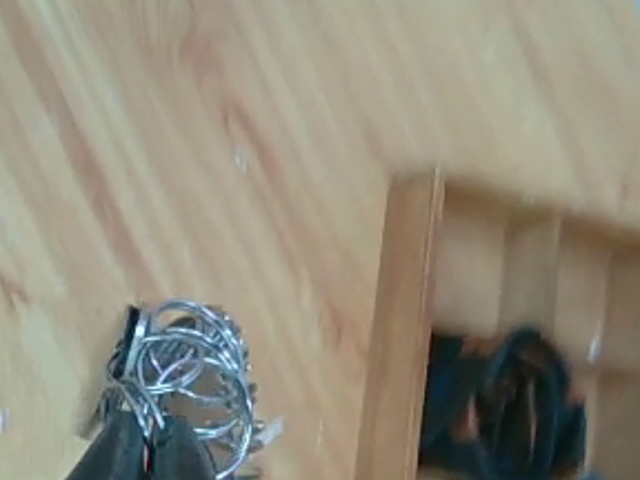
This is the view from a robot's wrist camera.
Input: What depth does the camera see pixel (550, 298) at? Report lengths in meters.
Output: 0.532 m
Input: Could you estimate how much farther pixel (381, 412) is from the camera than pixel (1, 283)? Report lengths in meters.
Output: 0.073 m
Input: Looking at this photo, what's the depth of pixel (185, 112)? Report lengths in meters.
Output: 0.484 m
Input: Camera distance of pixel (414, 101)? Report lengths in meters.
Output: 0.564 m
